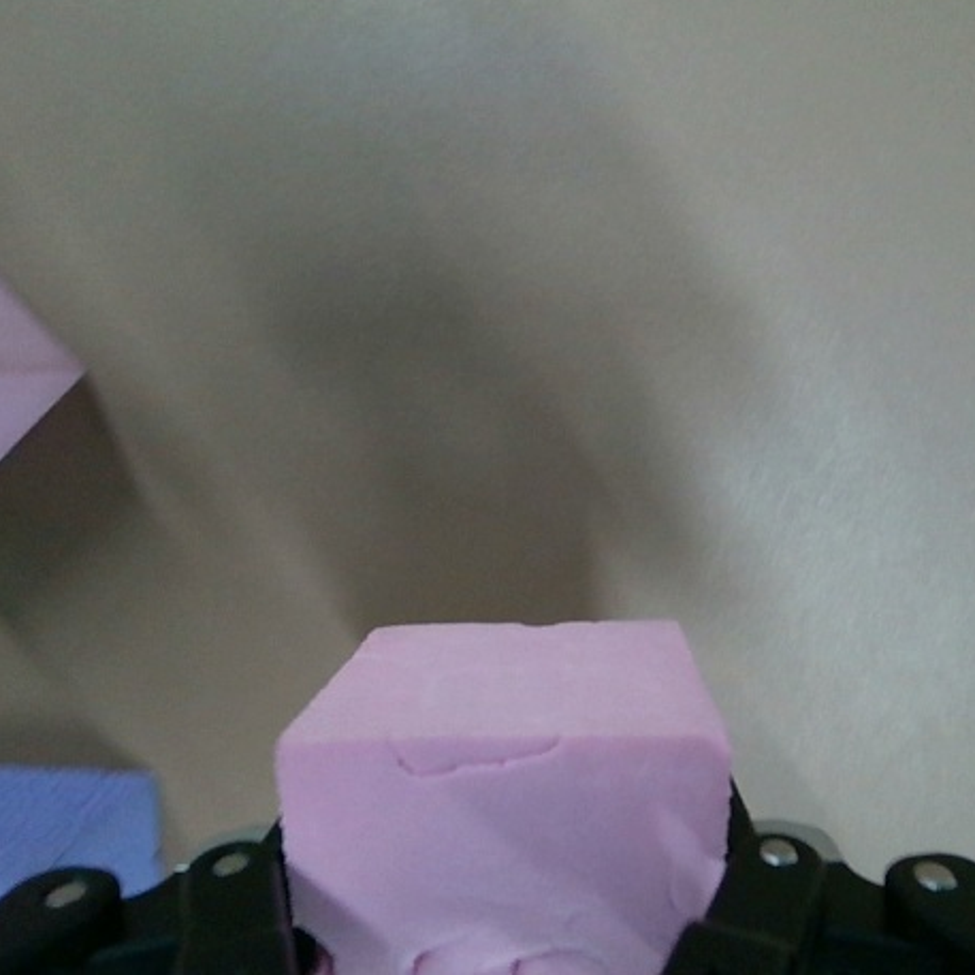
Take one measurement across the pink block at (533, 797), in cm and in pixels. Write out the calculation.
Physical size ≈ 5.8 cm
Opposite edges: (282, 797), (728, 797)
Size in the image = 728 - 282 = 446 px
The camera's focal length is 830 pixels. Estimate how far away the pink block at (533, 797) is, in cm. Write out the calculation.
Depth = focal length * physical size / size in the image = 830 * 5.8 / 446 = 10.8 cm
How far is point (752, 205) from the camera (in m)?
0.22
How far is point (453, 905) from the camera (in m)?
0.11
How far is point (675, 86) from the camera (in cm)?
21.4
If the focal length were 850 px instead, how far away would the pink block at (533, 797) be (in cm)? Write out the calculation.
Depth = focal length * physical size / size in the image = 850 * 5.8 / 446 = 11.1 cm
